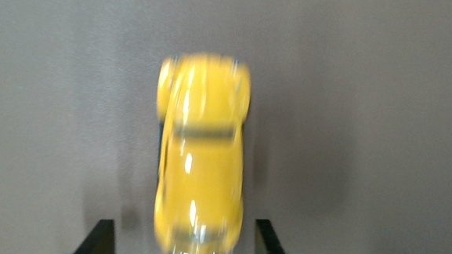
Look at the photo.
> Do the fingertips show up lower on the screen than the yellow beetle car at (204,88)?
yes
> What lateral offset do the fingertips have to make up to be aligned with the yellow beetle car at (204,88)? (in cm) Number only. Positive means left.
-1.1
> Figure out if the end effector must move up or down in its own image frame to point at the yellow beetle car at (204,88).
up
